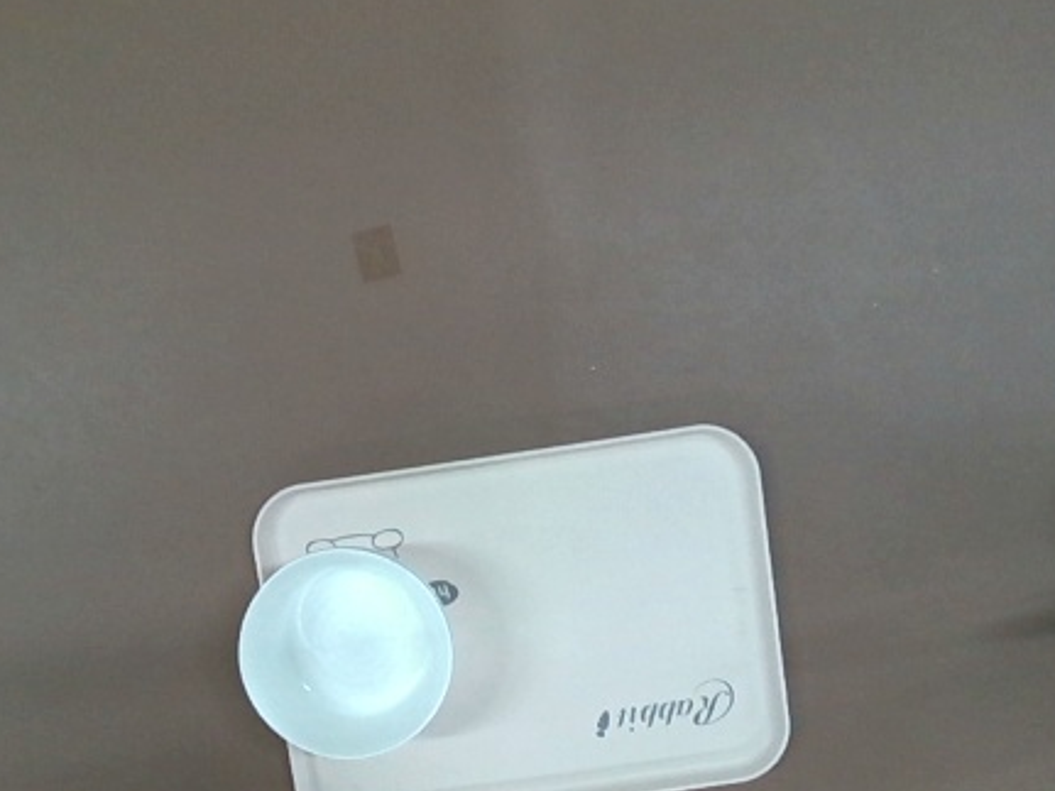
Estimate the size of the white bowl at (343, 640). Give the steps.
Physical size: about 11.9 cm
Edges: (238, 653), (451, 653)
Apparent size = 451 - 238 = 213 px
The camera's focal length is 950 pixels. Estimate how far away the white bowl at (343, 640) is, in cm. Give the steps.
Distance = focal length * physical size / apparent size = 950 * 11.9 / 213 = 53.1 cm
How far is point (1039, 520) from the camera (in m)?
0.57
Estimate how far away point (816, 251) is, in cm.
55.6
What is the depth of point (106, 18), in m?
0.55
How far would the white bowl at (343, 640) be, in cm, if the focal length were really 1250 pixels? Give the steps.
Distance = focal length * physical size / apparent size = 1250 * 11.9 / 213 = 69.8 cm
